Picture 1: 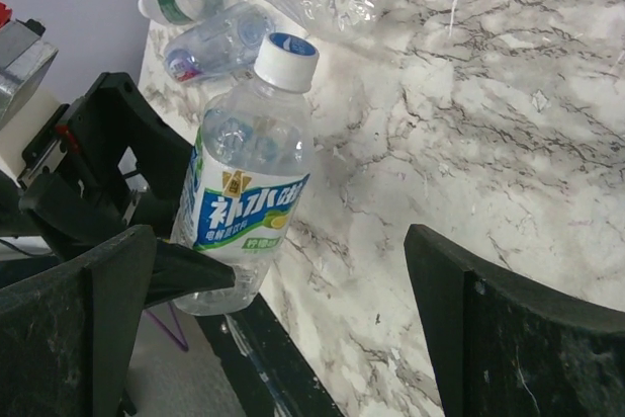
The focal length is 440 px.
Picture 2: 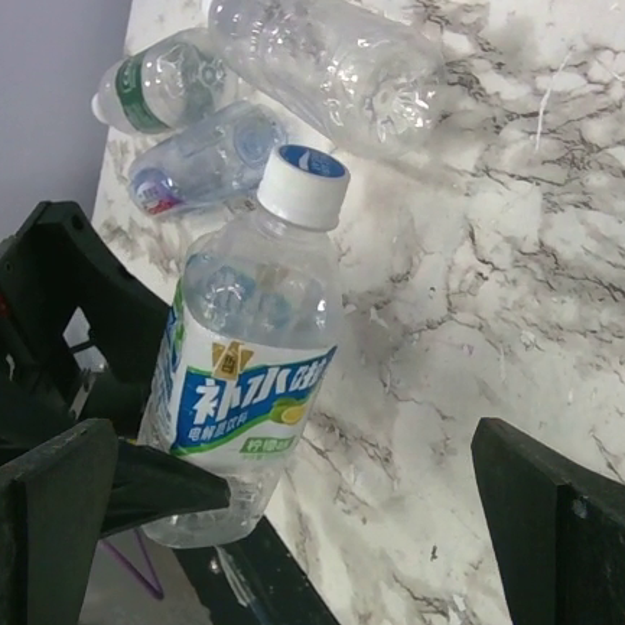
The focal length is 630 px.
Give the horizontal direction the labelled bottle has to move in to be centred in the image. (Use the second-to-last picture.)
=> right
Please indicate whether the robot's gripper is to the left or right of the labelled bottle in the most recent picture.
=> right
